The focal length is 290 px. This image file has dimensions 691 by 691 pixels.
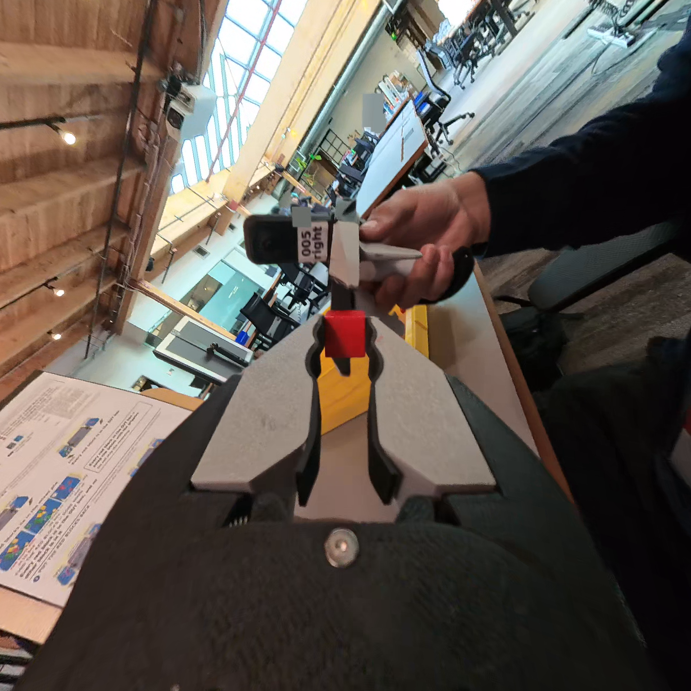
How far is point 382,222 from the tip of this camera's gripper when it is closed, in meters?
0.111

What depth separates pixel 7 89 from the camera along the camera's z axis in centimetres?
237.5

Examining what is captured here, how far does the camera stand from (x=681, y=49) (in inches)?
9.94

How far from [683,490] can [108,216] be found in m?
6.405

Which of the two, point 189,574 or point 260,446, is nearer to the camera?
point 189,574

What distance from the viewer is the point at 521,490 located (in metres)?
0.062

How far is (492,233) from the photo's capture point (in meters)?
0.275

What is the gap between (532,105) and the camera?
2.495 meters

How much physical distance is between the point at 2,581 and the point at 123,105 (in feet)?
16.499

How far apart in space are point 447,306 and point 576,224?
0.566 feet

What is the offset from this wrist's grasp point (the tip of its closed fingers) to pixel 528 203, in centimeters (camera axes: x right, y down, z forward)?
(16.9, -11.7, 11.5)

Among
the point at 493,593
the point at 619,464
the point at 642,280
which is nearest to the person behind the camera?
the point at 493,593

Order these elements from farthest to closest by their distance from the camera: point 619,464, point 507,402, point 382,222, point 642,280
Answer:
point 642,280 → point 619,464 → point 507,402 → point 382,222

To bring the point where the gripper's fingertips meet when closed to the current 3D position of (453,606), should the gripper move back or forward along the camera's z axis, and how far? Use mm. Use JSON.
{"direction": "back", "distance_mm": 109}

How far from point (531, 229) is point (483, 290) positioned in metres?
0.113

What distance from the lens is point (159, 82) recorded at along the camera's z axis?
11.010 ft

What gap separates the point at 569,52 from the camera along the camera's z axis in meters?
2.489

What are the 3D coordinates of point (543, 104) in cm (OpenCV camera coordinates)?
(159.4, -194.2, 233.6)

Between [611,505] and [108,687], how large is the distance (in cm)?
41.2

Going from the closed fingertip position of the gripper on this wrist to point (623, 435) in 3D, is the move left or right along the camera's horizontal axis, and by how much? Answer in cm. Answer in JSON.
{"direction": "right", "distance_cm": 29.0}

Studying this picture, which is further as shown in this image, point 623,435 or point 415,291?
point 623,435

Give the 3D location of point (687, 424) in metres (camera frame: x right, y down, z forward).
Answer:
(0.278, 0.064, 0.236)

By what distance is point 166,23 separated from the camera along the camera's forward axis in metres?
3.129

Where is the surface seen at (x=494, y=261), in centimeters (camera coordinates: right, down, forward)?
(86.8, -48.9, 168.7)

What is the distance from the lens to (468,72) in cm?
450.2

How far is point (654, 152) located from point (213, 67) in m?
6.624

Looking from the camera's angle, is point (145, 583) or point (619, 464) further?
point (619, 464)
